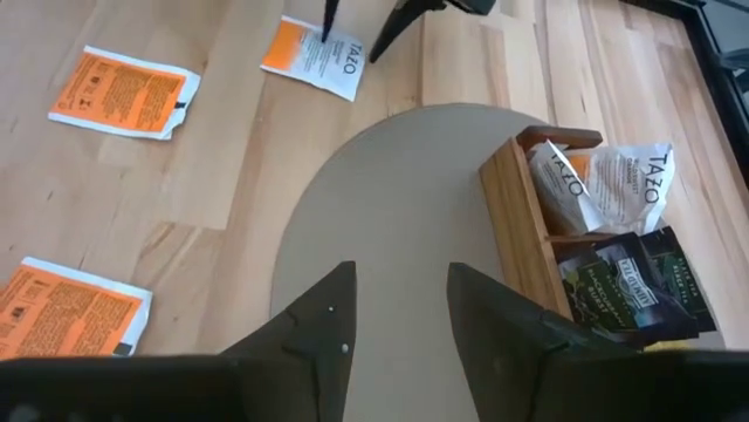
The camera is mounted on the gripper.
Considering the dark tea packet at (661, 245) and the white packet at (325, 65), which is farther from the gripper's fingertip position? Format: JSON Answer: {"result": "white packet"}
For a robot that picked up the orange packet at (125, 97), which way would it carry it to reach the white packet at (325, 65), left or right in the frame? Format: JSON Answer: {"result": "right"}
Which way, up or down in the image, would the dark tea packet at (661, 245) have to slide to end up at the orange packet at (125, 97)? Format: JSON Answer: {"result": "up"}
Does a forward translation of 8.1 centimeters leave the gripper's fingertips short of the point level with the orange packet at (125, 97)? Format: JSON Answer: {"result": true}
